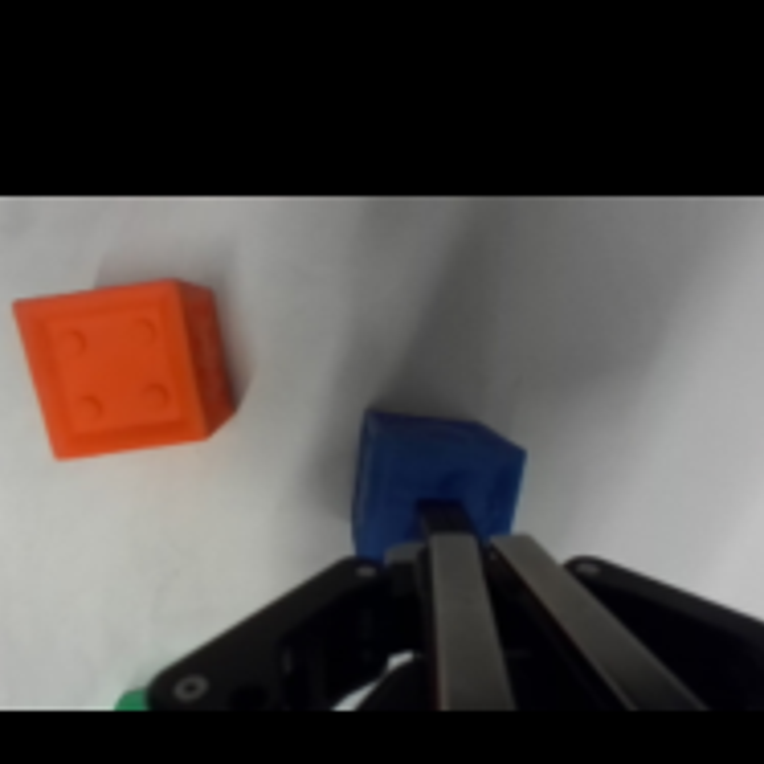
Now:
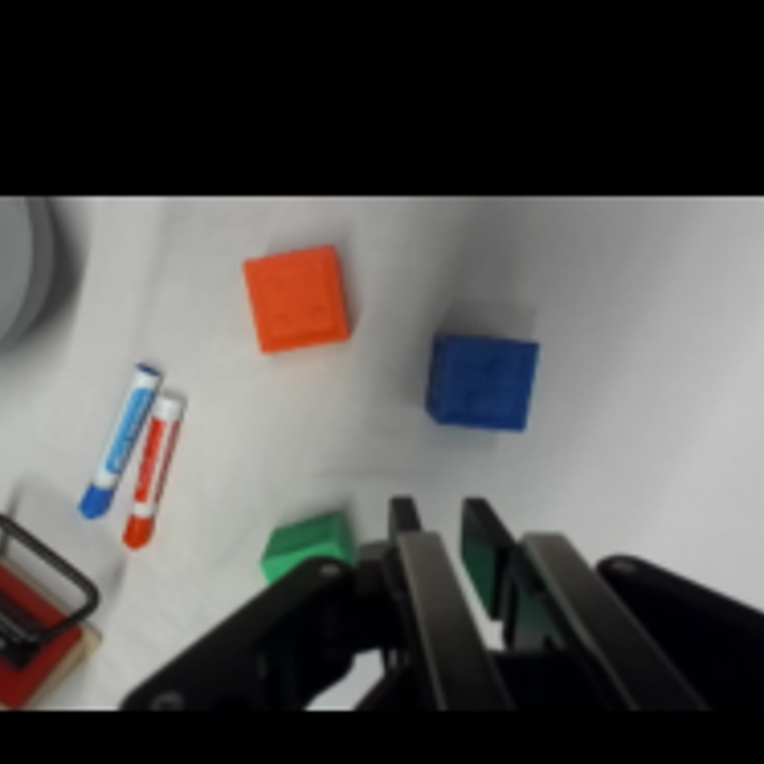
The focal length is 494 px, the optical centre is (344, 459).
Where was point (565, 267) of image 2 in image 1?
[566, 321]
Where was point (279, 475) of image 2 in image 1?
[131, 617]
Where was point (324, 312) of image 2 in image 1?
[166, 394]
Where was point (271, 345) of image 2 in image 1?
[73, 446]
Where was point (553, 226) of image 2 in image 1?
[550, 258]
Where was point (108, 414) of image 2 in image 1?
out of view
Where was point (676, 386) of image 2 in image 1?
[718, 496]
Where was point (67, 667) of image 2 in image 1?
out of view
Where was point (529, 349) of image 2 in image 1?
[512, 462]
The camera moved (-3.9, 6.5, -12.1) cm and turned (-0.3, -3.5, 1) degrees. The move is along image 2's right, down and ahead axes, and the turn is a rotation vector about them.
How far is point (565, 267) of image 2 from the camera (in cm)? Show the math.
Match in image 1: (566, 321)
Lens distortion: small
With the camera's turn undone = (566, 321) rotated by (0.3, 3.5, -1) degrees = (601, 310)
Disparity in y = 310 - 267 = 43 px
Pixels from centre = 310 - 459 = -149 px
Depth = (focal length × move down - pixels from centre × move ahead) / disparity = (494 × 6.5 - (-149) × (-12.1)) / 43 = (3211 - 1802.9) / 43 = 1408.1 / 43 = 32.7 cm
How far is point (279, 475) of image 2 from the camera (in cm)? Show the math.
Match in image 1: (131, 617)
Lens distortion: small
With the camera's turn undone = (131, 617) rotated by (0.3, 3.5, -1) degrees = (169, 614)
Disparity in y = 614 - 475 = 139 px
Pixels from centre = 614 - 459 = 155 px
Depth = (focal length × move down - pixels from centre × move ahead) / disparity = (494 × 6.5 - 155 × (-12.1)) / 139 = (3211 - (-1875.5)) / 139 = 5086.5 / 139 = 36.6 cm
